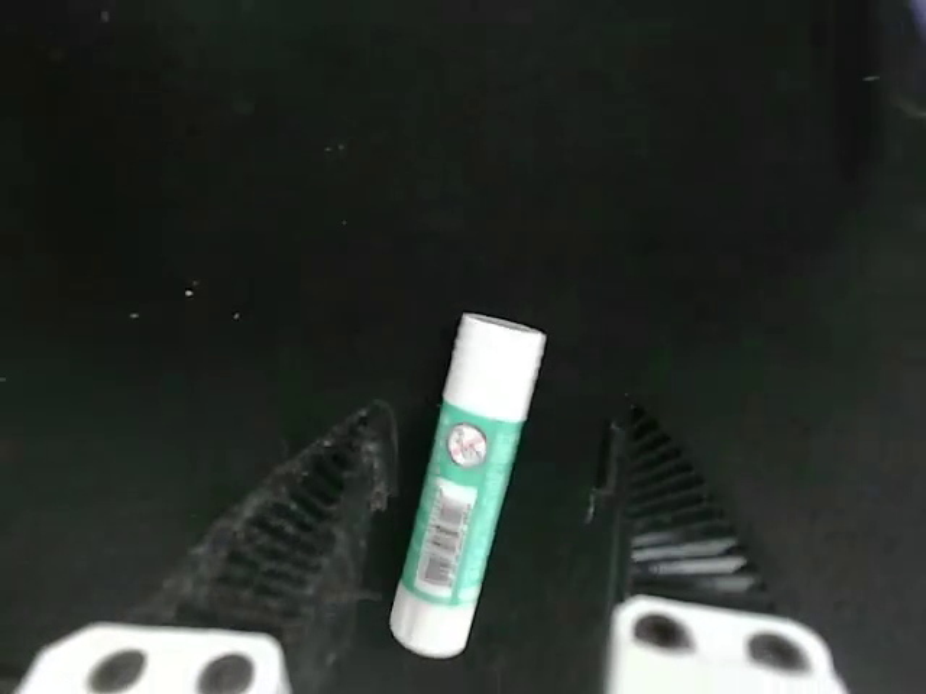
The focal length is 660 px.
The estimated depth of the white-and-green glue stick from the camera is 15.5 cm.
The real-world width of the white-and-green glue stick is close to 2.0 cm.
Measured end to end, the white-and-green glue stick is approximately 8.7 cm.
